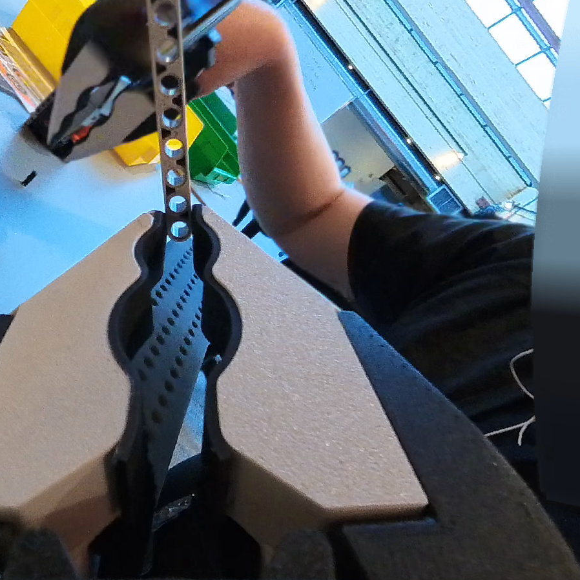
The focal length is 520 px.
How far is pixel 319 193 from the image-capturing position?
491mm

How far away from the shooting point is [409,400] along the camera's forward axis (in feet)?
0.277

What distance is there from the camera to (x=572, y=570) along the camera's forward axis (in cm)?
6.8

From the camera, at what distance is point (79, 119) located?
1.332 feet

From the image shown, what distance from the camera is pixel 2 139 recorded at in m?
0.437

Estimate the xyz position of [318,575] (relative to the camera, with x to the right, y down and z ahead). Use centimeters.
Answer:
(0.2, 3.1, 6.1)

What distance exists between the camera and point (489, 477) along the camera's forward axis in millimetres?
76

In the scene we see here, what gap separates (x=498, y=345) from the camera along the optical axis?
0.376m

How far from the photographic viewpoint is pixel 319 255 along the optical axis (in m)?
0.503

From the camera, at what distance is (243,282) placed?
104mm

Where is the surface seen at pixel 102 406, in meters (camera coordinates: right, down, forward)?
(-0.028, 0.017, 0.074)
